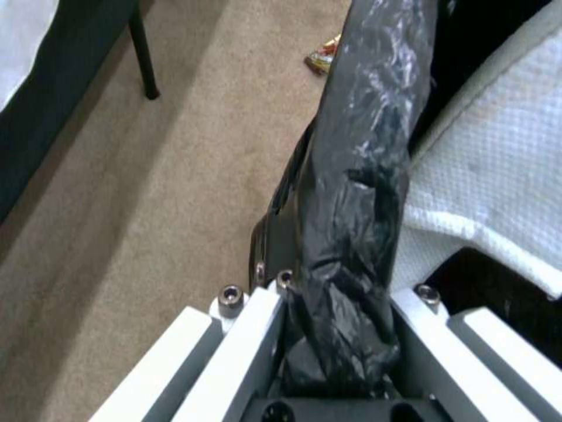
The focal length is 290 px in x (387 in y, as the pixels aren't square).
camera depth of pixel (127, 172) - 55.0 centimetres.
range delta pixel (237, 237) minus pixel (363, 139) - 46.9 centimetres.
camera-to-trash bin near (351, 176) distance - 7.8 centimetres.
